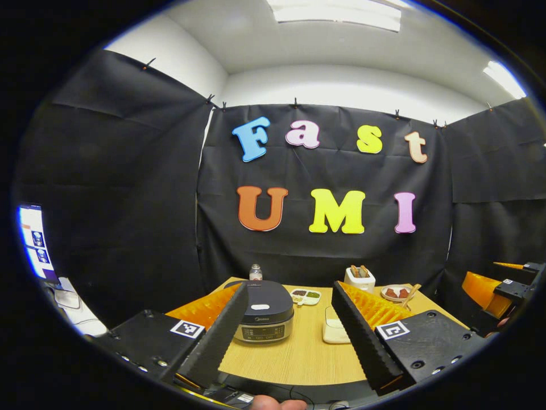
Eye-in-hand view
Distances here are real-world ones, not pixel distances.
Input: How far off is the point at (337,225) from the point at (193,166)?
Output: approx 39.7 inches
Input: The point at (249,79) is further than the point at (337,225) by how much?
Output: About 15.5 inches further away.
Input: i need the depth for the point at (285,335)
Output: Roughly 16.6 inches from the viewpoint.
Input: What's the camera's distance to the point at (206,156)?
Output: I'd say 46.4 inches.
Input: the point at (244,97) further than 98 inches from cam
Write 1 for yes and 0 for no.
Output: 0
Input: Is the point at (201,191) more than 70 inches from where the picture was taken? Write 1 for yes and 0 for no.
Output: 0
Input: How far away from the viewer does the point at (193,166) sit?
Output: The camera is 43.0 inches from the point at (193,166).
